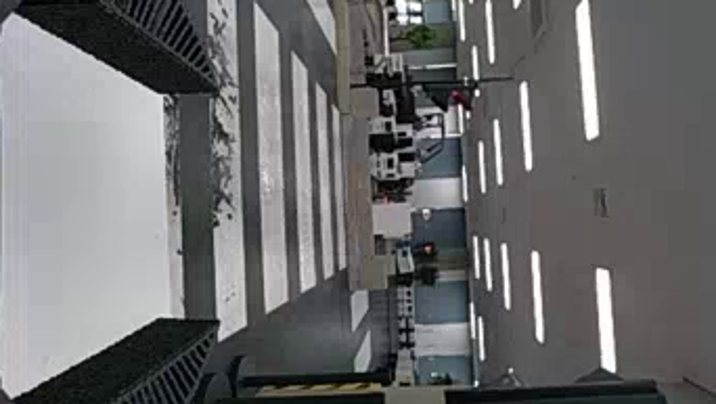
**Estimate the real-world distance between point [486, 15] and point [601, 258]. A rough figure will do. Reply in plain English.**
Measured in 3D, the distance from point [486, 15] to point [601, 258] is 6.4m.

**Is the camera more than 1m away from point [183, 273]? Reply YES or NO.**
YES

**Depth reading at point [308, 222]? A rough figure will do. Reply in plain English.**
The image puts point [308, 222] at a depth of 4.5m.

